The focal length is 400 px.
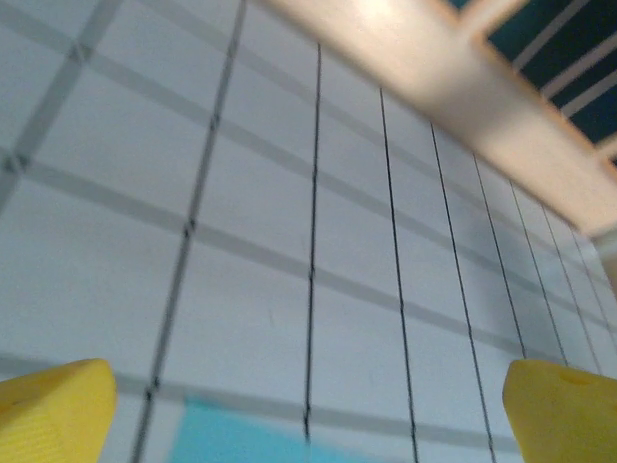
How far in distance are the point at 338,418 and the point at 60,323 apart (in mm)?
179

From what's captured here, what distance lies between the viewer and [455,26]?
477 mm

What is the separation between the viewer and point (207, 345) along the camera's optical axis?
231 mm

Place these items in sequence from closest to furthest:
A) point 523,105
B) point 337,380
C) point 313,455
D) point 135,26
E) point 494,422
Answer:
point 313,455, point 337,380, point 135,26, point 494,422, point 523,105

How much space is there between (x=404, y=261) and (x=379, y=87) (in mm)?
252

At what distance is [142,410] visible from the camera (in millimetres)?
196

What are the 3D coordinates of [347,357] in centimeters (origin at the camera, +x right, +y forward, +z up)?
(2.9, 29.1, -9.3)

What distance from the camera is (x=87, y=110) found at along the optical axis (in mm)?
249

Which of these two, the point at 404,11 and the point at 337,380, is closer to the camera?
the point at 337,380

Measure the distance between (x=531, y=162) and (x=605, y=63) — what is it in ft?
0.59

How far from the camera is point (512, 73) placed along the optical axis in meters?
0.53

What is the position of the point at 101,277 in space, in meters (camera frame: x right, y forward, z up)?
(-0.112, 0.211, -0.025)

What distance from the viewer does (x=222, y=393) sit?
224 millimetres

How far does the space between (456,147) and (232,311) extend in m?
0.46

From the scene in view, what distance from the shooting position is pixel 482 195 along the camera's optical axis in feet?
1.86

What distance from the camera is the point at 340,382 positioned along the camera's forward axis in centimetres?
27.7

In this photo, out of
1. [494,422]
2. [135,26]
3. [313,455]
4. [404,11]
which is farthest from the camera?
[404,11]

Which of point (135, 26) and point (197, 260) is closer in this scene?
point (197, 260)

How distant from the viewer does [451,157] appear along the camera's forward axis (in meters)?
0.56

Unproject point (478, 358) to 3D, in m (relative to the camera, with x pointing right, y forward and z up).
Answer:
(0.167, 0.389, -0.125)

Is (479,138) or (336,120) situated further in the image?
(479,138)

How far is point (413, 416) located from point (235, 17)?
0.40m

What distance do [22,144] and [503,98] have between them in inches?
22.50
